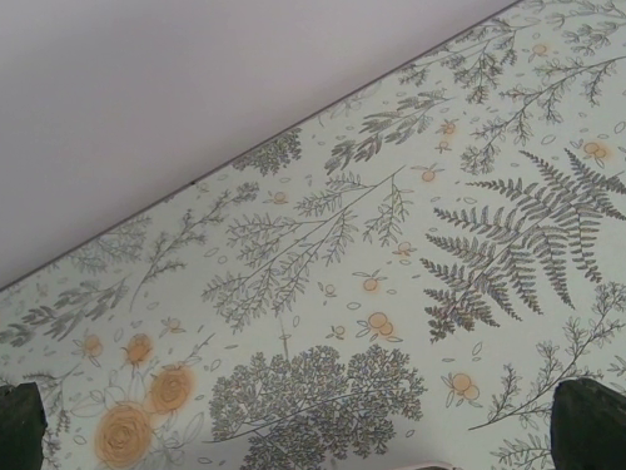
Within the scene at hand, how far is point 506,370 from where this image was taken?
1.025ft

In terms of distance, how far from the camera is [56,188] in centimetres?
38.0

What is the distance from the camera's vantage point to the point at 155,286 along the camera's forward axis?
385 millimetres

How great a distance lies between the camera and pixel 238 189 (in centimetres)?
40.8

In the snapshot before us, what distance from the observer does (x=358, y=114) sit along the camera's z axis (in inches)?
16.34

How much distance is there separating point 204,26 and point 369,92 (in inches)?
5.69

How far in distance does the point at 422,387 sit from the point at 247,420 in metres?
0.106

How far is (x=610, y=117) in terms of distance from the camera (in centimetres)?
36.9

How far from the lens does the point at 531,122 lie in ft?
1.247

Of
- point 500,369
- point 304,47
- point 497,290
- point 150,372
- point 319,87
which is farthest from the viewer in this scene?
point 319,87

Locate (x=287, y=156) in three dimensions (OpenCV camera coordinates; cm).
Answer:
(-2.0, -6.0, 41.3)

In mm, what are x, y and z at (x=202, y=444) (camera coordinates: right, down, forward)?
(-68, 127, 329)

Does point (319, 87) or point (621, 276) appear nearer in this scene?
point (621, 276)

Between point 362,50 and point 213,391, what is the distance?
26.7 centimetres

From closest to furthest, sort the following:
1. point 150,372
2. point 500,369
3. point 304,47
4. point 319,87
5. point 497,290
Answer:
point 500,369, point 497,290, point 150,372, point 304,47, point 319,87

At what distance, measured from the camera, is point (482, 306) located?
33.1 centimetres

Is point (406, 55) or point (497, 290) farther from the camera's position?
point (406, 55)

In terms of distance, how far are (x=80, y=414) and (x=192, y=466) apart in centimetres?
8.9

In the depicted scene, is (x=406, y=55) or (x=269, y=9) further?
(x=406, y=55)

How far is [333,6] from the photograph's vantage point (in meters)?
0.366

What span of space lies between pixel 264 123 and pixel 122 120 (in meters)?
0.110

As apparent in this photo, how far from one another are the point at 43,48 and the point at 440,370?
0.967 feet

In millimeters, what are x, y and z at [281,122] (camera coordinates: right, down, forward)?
(-26, -90, 428)
